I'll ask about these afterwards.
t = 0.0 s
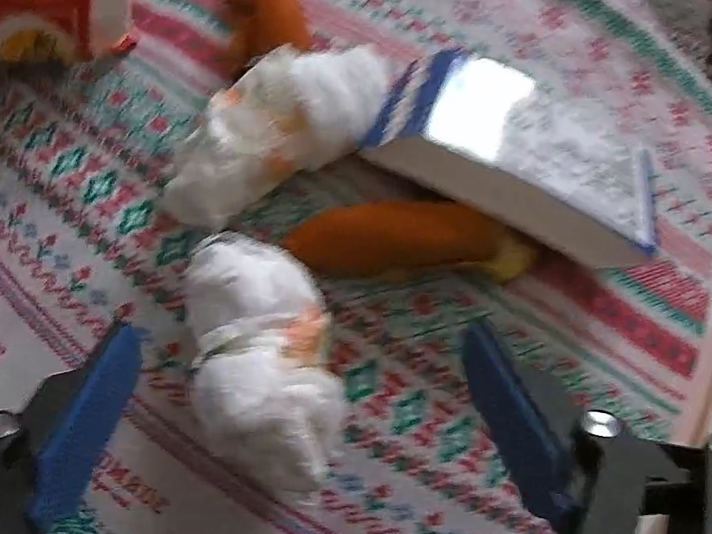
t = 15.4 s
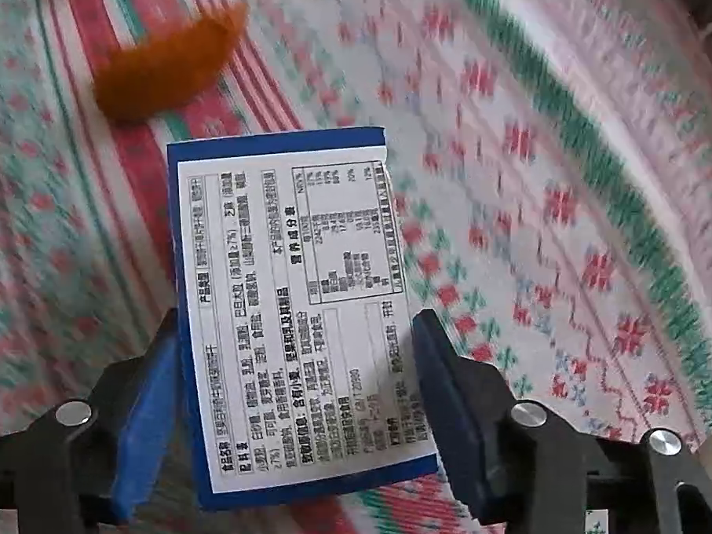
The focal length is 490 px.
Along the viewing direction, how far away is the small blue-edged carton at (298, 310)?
about 4.5 inches
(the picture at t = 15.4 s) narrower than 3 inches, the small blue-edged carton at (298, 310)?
yes
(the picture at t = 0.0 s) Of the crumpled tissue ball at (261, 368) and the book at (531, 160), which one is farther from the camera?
the book
